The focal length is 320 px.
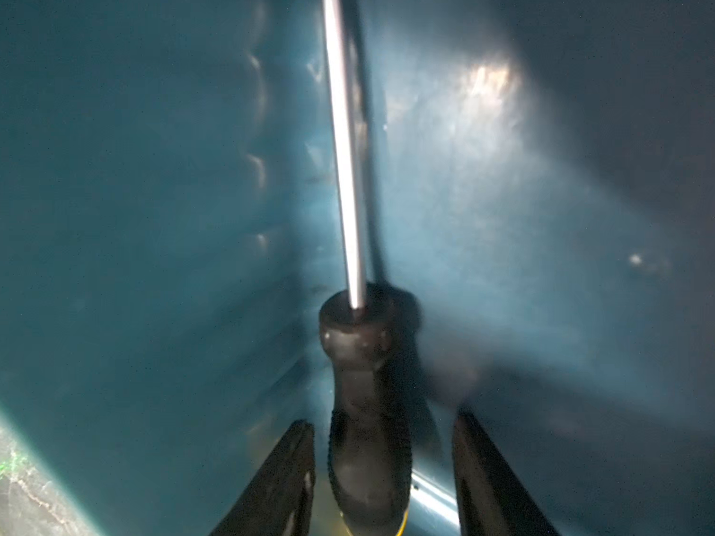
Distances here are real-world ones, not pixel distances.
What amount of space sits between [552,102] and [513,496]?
0.076 metres

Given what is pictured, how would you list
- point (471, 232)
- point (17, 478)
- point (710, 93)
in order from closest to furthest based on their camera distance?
1. point (710, 93)
2. point (471, 232)
3. point (17, 478)

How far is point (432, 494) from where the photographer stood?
0.356 feet

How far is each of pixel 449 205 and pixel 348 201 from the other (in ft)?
0.080

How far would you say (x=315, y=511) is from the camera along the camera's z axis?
0.367ft

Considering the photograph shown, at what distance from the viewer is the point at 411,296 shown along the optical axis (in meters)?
0.088

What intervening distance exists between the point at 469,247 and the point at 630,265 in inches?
1.32

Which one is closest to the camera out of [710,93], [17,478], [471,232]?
[710,93]

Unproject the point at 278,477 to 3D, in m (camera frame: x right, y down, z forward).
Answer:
(-0.017, 0.042, 0.071)

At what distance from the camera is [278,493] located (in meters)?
0.068

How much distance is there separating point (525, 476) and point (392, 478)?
0.134ft

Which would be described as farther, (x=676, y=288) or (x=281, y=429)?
(x=281, y=429)

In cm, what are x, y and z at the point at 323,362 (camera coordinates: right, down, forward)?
(-1.0, 2.7, 10.1)

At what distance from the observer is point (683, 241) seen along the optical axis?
0.188ft

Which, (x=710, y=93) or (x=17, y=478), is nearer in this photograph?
(x=710, y=93)

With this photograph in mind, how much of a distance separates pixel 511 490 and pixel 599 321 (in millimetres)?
41

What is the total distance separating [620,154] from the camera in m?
0.056

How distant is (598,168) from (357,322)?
0.200 feet

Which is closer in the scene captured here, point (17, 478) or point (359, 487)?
point (359, 487)

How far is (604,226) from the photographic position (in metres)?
0.062

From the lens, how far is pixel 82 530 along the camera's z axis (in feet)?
0.599

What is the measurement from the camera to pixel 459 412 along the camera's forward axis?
9.4cm

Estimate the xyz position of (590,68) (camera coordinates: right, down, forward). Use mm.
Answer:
(41, -33, 53)
